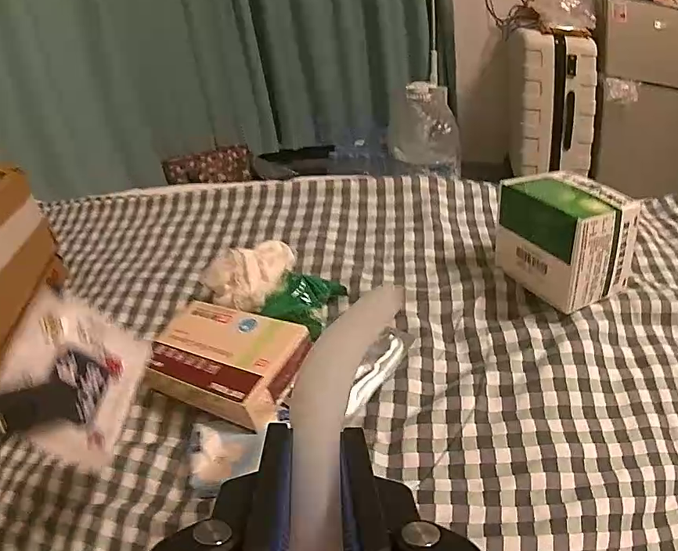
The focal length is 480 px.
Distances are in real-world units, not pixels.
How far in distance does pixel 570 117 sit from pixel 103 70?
1.461 meters

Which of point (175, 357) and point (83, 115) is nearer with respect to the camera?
point (175, 357)

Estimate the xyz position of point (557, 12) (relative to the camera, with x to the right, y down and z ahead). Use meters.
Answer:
(0.734, -0.891, 1.327)

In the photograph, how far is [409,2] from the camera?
173.0 centimetres

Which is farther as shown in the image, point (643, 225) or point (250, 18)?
point (250, 18)

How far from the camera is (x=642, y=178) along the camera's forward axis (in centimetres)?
148.2

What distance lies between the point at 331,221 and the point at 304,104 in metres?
1.755

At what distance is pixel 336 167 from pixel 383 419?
1.444 meters

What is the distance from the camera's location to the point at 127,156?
1324 millimetres

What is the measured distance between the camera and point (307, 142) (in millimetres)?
2167

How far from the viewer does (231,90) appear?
1976 millimetres

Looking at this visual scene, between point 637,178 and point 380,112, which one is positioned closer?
point 637,178

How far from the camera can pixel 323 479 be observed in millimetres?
102

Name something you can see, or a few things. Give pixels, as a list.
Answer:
- translucent white curved strip (342,385)

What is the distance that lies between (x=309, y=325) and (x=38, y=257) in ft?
0.967

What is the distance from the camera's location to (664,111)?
132.7cm

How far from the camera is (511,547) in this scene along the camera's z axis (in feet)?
0.691

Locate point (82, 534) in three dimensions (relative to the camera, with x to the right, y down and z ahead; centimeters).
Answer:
(-16.0, 16.0, 23.9)
